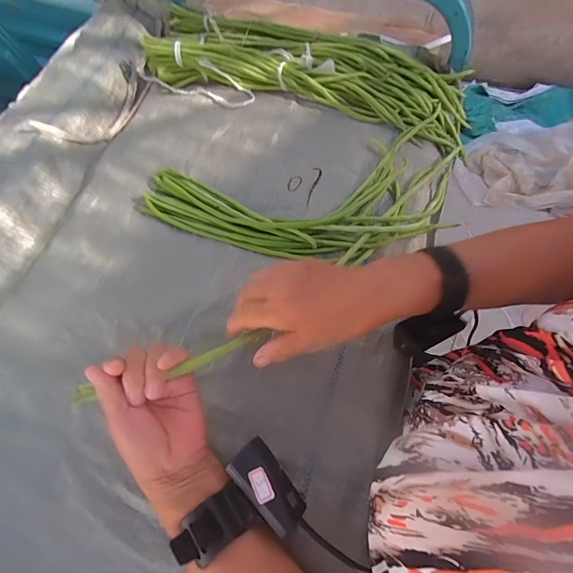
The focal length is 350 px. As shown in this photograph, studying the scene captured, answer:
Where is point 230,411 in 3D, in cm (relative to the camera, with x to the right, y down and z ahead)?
(-5.6, 12.5, 34.9)

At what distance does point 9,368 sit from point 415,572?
41.4 cm

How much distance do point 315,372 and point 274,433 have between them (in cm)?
7.1

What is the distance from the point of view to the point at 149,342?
0.38 m

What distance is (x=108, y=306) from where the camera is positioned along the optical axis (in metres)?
0.40

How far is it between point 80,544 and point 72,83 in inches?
23.42

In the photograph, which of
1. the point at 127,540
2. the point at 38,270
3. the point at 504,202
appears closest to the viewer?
the point at 127,540

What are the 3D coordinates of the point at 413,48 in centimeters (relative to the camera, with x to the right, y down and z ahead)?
(21.0, -39.3, 57.4)

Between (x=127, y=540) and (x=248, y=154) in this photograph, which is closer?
(x=127, y=540)

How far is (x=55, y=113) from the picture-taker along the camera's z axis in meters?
0.50

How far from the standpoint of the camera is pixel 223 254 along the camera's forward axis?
428 mm

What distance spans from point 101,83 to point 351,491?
0.66 metres

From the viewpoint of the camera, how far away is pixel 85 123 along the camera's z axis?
0.53m

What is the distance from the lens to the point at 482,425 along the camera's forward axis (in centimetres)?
20.8

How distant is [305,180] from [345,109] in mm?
147

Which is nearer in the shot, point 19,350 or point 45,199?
point 19,350

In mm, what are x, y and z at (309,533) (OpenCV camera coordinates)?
(18, 195, 274)

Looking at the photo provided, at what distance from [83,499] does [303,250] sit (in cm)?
33.1

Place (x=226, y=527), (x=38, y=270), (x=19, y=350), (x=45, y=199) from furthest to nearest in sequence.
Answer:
(x=45, y=199) → (x=38, y=270) → (x=19, y=350) → (x=226, y=527)

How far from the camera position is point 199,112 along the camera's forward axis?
0.53 meters

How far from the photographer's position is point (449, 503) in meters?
0.20

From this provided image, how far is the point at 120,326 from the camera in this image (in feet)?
1.27

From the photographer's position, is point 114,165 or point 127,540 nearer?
point 127,540
